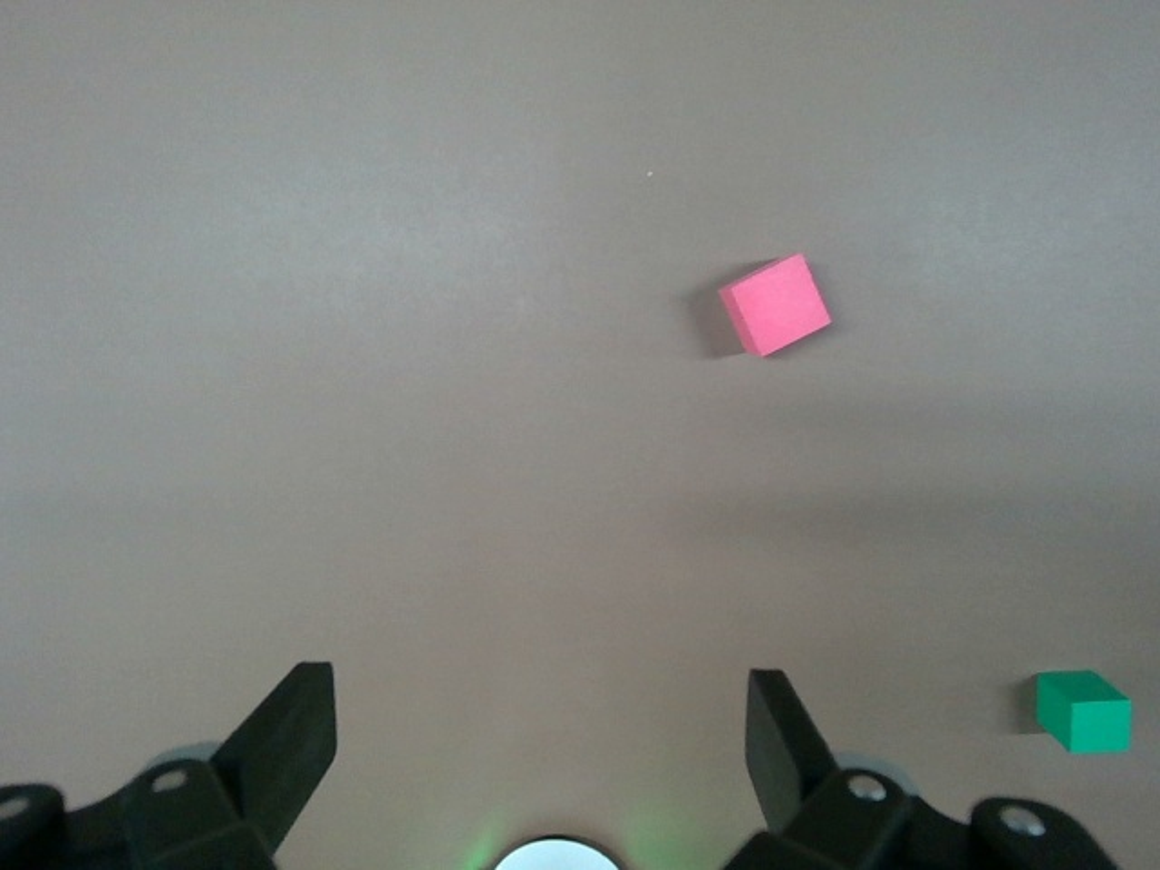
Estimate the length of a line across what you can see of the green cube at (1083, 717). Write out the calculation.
True size ≈ 7.0 cm
Edges: (1083, 671), (1083, 753)
Apparent size = 753 - 671 = 82 px
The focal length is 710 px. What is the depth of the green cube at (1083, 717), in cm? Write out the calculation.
Distance = focal length * true size / apparent size = 710 * 7.0 / 82 = 60.6 cm
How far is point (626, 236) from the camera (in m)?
0.590
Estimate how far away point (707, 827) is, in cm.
69.5
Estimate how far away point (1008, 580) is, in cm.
63.3
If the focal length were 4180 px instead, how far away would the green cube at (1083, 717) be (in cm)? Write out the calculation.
Distance = focal length * true size / apparent size = 4180 * 7.0 / 82 = 356.8 cm
